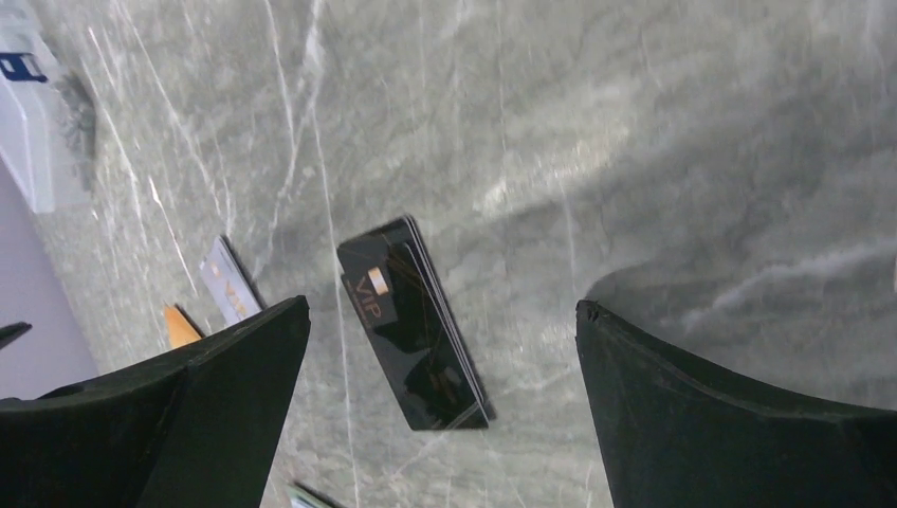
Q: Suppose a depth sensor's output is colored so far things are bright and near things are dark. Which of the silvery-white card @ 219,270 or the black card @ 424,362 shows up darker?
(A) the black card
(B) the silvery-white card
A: (A)
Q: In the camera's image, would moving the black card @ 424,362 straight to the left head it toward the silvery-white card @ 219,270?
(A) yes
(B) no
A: (A)
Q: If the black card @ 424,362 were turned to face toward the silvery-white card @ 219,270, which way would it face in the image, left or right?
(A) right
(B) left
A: (B)
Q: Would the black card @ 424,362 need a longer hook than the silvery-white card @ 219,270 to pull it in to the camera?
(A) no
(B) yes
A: (A)
